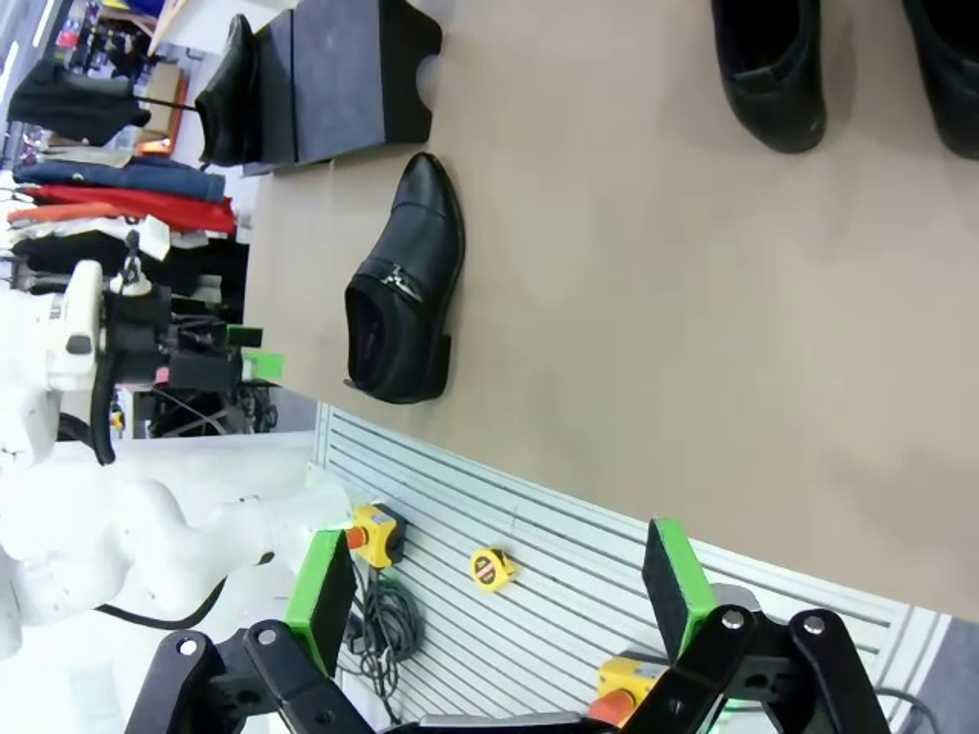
Operator: Which is wider when you consider the real objects, the yellow tape measure at x=491, y=566 or the black shoe at x=400, y=294?
Robot: the black shoe
Operator: To drag the yellow tape measure at x=491, y=566 across to the black shoe at x=400, y=294, does it go up or down in the image?
Robot: up
